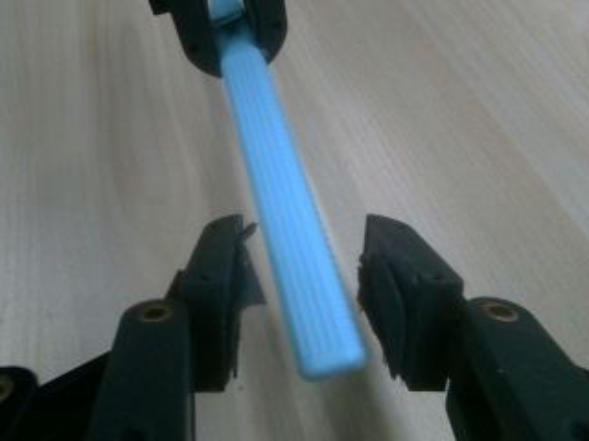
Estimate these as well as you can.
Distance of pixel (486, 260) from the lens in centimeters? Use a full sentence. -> Pixel (486, 260) appears at a camera distance of 13.1 cm.
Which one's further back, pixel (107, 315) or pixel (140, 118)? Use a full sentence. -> Looking at pixel (107, 315) and pixel (140, 118), the one further back is pixel (140, 118).
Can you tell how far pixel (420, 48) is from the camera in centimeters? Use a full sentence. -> The estimated depth of pixel (420, 48) from the camera is 17.2 cm.
